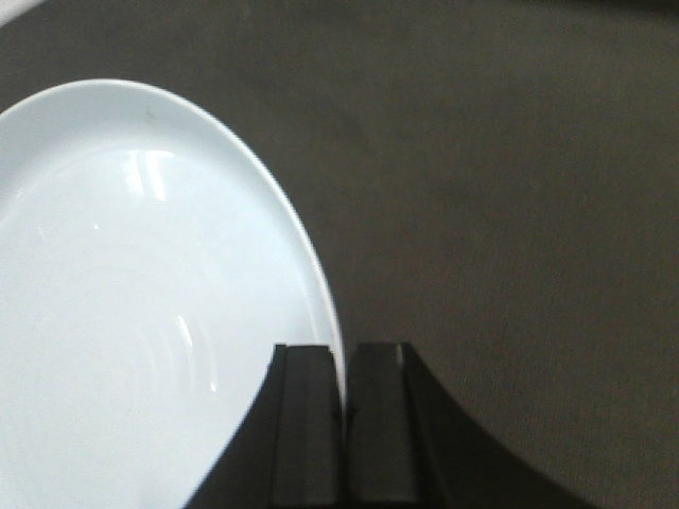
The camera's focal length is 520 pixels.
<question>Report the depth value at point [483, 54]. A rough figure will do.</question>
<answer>27 inches</answer>
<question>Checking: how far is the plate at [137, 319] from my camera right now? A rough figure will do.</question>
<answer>7 inches</answer>
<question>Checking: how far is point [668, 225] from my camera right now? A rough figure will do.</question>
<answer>19 inches</answer>
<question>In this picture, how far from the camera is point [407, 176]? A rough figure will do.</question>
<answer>21 inches</answer>
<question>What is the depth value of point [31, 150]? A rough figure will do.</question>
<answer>7 inches</answer>
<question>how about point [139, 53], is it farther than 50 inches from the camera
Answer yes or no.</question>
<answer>No</answer>
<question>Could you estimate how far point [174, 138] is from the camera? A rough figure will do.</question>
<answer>7 inches</answer>
